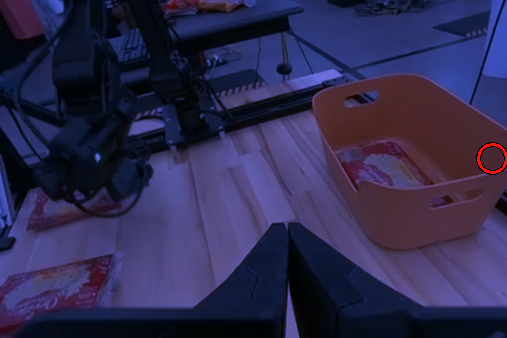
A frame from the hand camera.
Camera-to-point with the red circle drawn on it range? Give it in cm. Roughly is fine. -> 41 centimetres
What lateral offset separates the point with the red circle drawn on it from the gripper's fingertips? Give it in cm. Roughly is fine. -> 28 centimetres right
